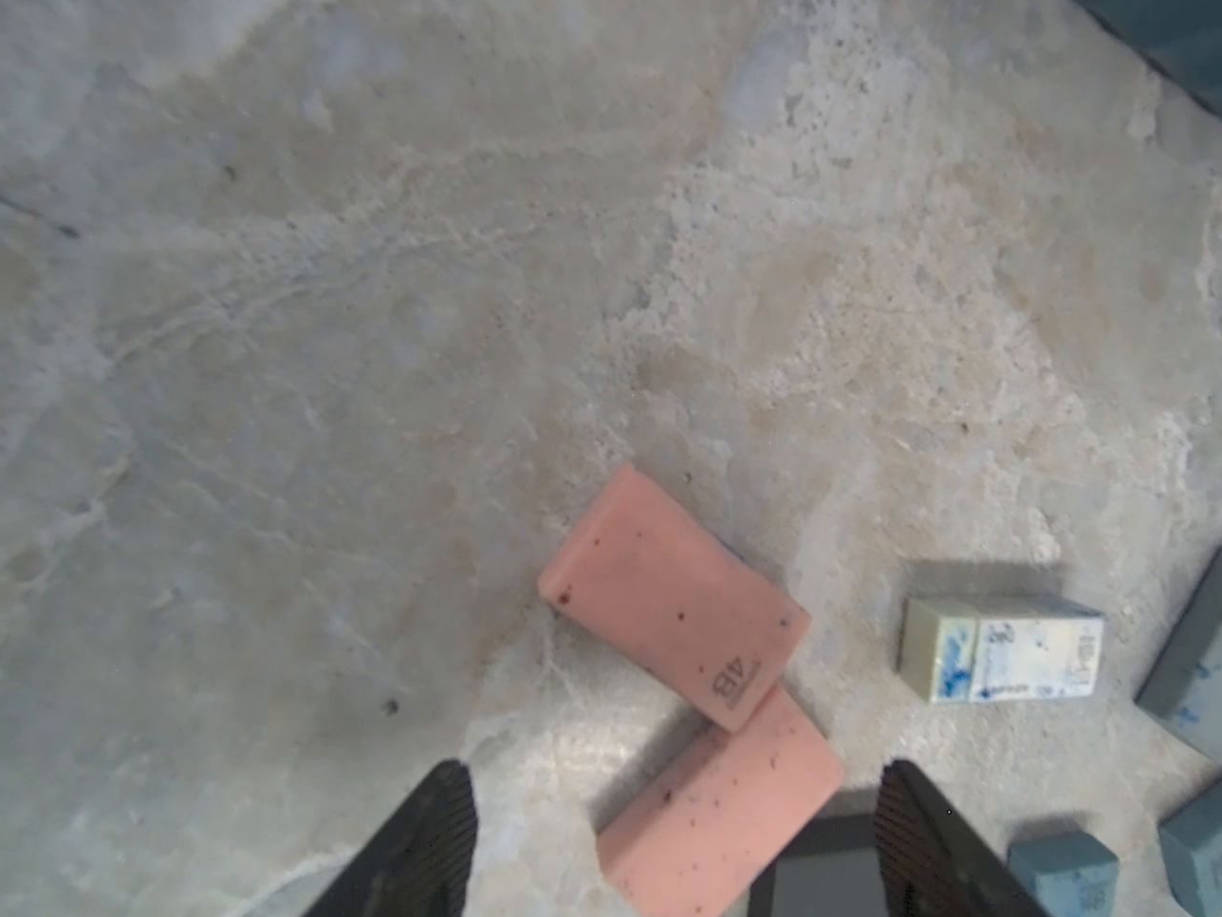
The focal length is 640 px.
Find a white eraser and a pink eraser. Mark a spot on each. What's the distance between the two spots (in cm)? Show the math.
White eraser: at (1004, 647), depth: about 12.8 cm
Pink eraser: at (717, 831), depth: about 11.7 cm
Difference in the image plane: about 6.4 cm
Depth difference = 12.8 - 11.7 = 1.1 cm
Distance = sqrt(difference in the image plane^2 + depth difference^2) = sqrt(6.4^2 + 1.1^2) = 6.5 cm
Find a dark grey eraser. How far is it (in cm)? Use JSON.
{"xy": [821, 905], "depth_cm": 12.6}
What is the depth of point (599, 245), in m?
0.106
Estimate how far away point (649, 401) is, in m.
0.112
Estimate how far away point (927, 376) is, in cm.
12.8
